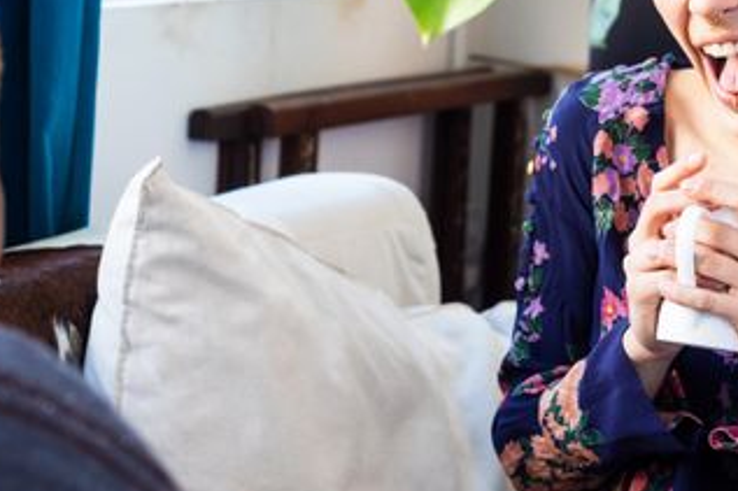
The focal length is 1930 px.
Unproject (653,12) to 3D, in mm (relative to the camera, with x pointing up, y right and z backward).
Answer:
(323, 394, -2655)

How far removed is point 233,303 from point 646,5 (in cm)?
118

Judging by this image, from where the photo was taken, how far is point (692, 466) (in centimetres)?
152

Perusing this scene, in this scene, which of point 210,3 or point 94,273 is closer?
point 94,273

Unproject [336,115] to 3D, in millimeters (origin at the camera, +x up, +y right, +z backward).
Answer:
(186, -46, -2742)

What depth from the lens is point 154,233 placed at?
1.63 metres

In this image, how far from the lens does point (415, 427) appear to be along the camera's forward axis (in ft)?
5.77

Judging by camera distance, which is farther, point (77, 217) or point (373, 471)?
point (77, 217)

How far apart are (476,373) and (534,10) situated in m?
1.48

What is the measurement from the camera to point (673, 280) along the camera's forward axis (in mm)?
1379

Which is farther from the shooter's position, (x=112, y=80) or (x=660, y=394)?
(x=112, y=80)

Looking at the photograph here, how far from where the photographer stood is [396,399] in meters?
1.75

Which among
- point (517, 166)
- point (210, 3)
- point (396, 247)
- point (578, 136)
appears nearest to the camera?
point (578, 136)

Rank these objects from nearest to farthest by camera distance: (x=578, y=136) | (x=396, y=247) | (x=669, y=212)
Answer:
(x=669, y=212), (x=578, y=136), (x=396, y=247)

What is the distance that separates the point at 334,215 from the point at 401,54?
1101mm

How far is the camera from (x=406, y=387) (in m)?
1.77

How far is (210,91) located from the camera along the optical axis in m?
2.58

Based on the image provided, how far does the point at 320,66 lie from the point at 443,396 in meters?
1.10

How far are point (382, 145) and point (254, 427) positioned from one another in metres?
1.43

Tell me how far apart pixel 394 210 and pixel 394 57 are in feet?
3.21

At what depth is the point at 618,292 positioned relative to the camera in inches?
63.1

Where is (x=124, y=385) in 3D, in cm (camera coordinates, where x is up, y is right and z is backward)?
(-12, -20, -161)

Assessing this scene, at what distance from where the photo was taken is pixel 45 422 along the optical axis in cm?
70
